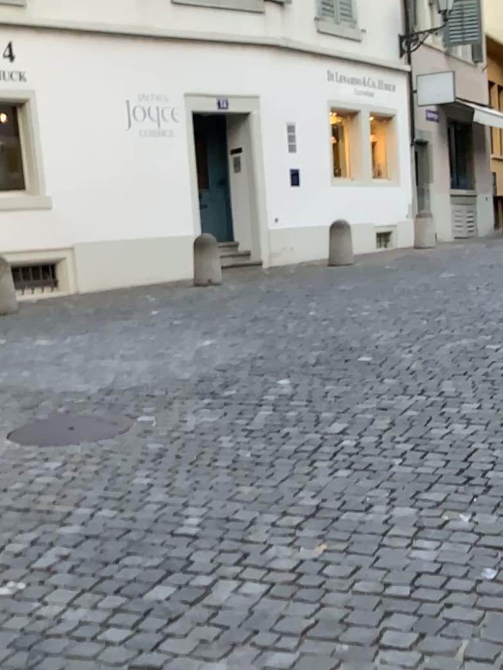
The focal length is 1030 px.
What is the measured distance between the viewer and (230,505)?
175 inches

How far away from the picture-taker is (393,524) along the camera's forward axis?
400cm

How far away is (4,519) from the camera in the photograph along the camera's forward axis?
451 centimetres

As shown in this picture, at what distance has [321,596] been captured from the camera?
11.0 ft

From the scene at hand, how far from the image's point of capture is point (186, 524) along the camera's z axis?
4.24 m

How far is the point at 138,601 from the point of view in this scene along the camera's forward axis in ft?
11.3

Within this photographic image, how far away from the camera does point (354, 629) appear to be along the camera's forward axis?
3.09m

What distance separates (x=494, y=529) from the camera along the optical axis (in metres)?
3.84

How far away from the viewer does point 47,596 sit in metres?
3.56
